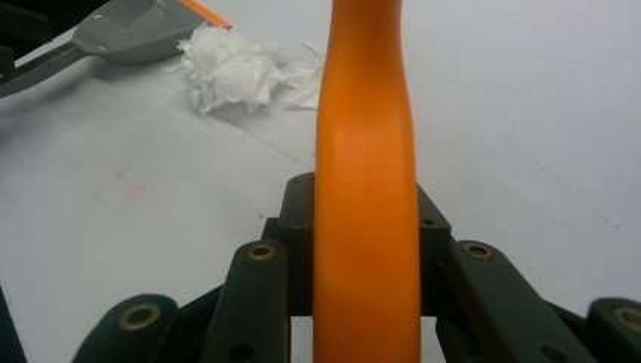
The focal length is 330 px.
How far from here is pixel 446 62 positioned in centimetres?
25.9

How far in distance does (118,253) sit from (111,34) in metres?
0.354

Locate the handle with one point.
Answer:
(366, 114)

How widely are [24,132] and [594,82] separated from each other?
0.511 metres

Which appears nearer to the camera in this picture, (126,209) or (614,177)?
(614,177)

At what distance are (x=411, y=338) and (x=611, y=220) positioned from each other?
163 millimetres

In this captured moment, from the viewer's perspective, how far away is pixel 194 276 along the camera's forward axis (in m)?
0.200

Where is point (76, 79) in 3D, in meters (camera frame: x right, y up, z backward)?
(-0.291, 0.123, -0.389)

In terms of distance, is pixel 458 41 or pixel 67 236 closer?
pixel 67 236

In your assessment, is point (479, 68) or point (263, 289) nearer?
point (263, 289)

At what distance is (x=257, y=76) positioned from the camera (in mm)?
254

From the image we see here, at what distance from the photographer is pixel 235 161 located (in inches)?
9.80

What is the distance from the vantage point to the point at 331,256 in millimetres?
68

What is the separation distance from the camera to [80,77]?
0.390m

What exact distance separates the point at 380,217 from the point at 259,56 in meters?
0.244

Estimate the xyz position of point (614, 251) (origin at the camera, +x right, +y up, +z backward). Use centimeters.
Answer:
(14.1, -3.3, -15.6)

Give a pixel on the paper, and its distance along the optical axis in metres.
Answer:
[233, 71], 0.250 metres

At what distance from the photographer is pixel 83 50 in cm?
38.5

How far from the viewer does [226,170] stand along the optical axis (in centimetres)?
24.6
